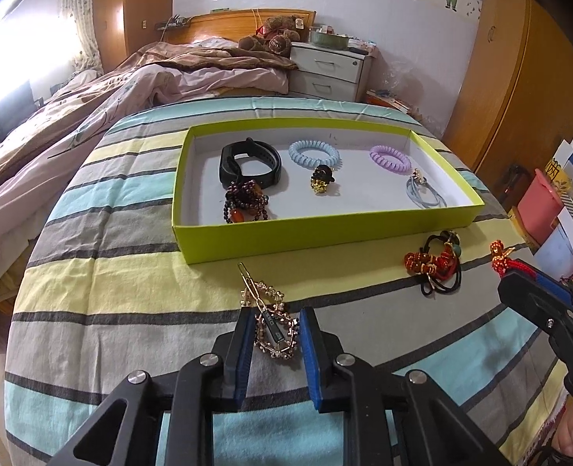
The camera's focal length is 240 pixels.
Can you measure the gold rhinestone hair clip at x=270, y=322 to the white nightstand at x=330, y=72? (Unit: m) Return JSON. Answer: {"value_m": 1.294}
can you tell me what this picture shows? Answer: a robot gripper is reaching toward a sparkly hair clip on a striped bedspread, next to a tray of hair ties in a bedroom.
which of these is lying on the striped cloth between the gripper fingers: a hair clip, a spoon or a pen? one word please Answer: clip
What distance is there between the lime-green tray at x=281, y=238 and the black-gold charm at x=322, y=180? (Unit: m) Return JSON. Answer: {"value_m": 0.078}
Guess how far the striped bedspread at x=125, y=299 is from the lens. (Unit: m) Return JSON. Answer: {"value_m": 0.122}
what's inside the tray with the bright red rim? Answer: the rim is lime green; it holds hair ties
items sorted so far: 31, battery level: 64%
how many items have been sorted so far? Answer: 31 items
